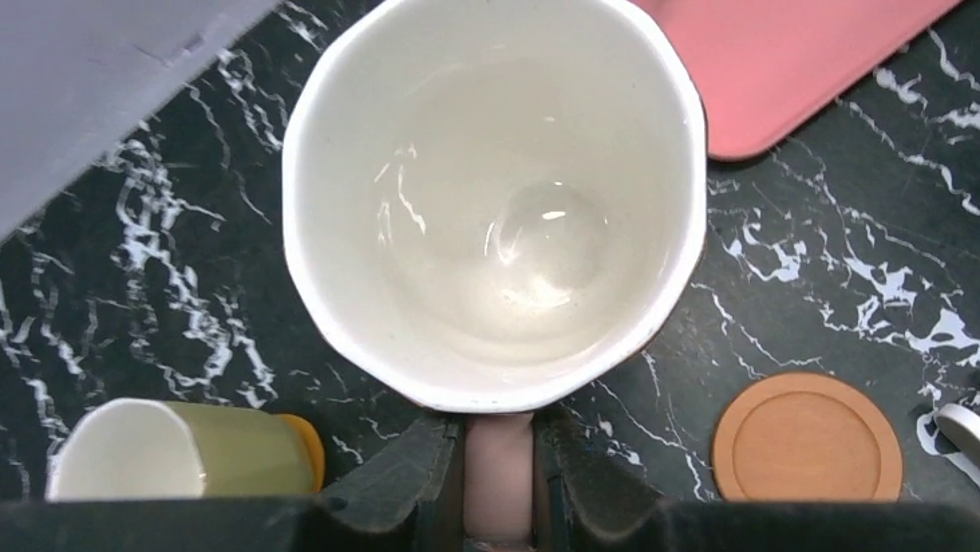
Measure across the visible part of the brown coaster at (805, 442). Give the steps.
Physical size ≈ 8.6 cm
Edge pixels: (715, 436), (894, 436)
Apparent size = 894 − 715 = 179 px
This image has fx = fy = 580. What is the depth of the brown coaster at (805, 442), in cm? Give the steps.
Depth = focal length × physical size ÷ apparent size = 580 × 8.6 ÷ 179 = 27.9 cm
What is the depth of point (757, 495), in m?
0.30
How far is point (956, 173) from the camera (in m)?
0.31
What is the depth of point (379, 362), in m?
0.11
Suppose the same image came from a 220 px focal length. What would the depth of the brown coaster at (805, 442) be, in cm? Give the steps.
Depth = focal length × physical size ÷ apparent size = 220 × 8.6 ÷ 179 = 10.6 cm
